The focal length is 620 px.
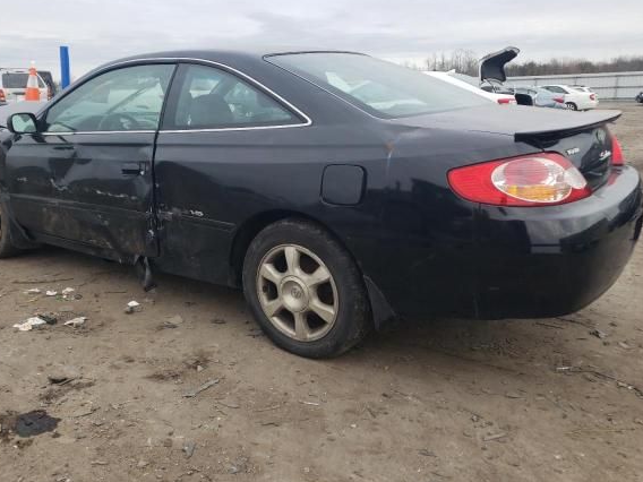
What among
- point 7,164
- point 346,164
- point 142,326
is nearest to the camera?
point 346,164

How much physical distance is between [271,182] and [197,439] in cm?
121

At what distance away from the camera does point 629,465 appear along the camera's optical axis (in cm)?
232

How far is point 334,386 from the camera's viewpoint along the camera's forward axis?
113 inches

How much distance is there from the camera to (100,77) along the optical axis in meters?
3.99

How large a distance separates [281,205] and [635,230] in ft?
5.46

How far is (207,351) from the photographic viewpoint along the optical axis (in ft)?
10.6

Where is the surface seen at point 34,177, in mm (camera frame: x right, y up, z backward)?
(-1941, 432, -4163)

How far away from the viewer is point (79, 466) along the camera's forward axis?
226 cm

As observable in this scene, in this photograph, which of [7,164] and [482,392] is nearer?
[482,392]

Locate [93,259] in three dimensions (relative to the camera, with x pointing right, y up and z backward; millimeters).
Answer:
(-1794, -147, -4852)

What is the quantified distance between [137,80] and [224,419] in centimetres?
217

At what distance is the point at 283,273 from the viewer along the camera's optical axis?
3.12 m

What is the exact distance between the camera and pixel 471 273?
2.55 m

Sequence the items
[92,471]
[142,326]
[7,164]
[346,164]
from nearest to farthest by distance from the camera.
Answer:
[92,471], [346,164], [142,326], [7,164]

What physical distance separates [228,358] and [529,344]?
160 centimetres

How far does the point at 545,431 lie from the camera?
2.54 m

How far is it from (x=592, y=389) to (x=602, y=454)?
54 cm

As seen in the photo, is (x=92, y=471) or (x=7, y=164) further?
(x=7, y=164)

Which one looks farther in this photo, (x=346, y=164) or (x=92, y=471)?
(x=346, y=164)

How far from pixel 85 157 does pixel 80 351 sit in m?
1.24

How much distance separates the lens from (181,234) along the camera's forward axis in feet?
11.2

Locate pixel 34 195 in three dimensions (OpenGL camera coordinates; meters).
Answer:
(-1.95, 0.31, -4.19)
